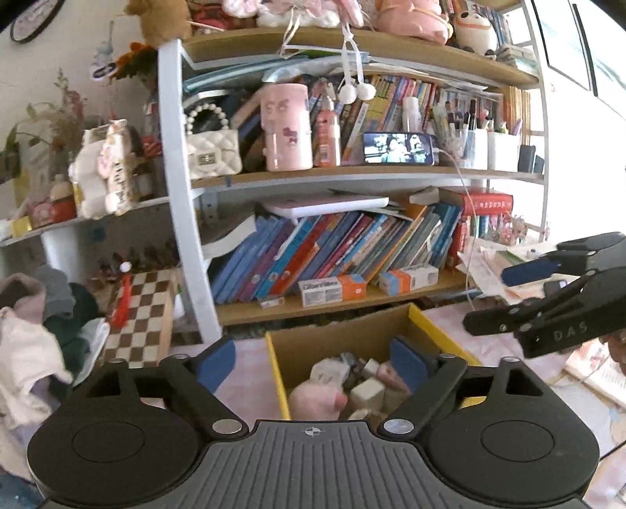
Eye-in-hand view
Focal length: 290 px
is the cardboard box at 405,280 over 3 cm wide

yes

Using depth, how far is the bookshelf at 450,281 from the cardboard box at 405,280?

roughly 14 cm

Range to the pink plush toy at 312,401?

roughly 33 cm

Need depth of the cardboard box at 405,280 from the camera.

roughly 65 cm

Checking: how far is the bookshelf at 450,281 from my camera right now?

roughly 68 cm

